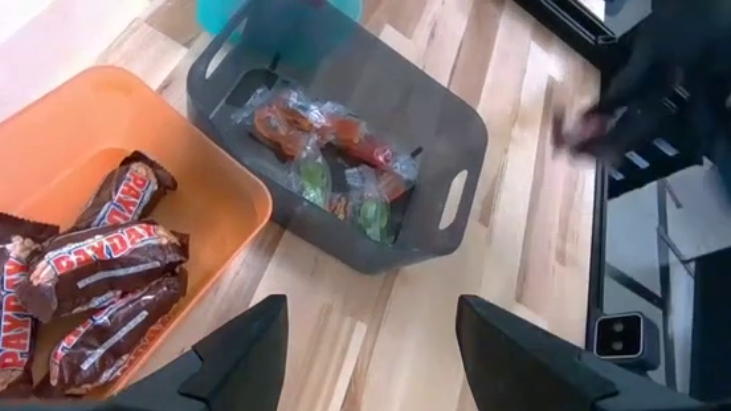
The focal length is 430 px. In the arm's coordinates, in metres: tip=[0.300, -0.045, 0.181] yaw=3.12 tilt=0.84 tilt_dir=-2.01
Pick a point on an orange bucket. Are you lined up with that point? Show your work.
Orange bucket: pixel (224, 199)
Where the gripper would land if it went straight down: (229, 382)
Offset right in the image ≈ -0.019 m
Offset up in the image ≈ 0.119 m
Image right, in the arm's axes = (cos(yaw), sin(yaw)) = (cos(3.12), sin(3.12)) = (-1.000, 0.022)
Image up, in the arm's axes = (-sin(yaw), cos(yaw)) = (-0.022, -1.000)
Move = offset right × image right + offset up × image up = -0.019 × (-1.000, 0.022) + 0.119 × (-0.022, -1.000) = (0.016, -0.119) m
New position = tip + move = (0.300, -0.045) + (0.016, -0.119) = (0.316, -0.164) m
Length of the move = √(0.016² + (-0.119)²) = 0.120 m
Lined up (within 0.02 m)? 0.120 ≥ 0.02, so no
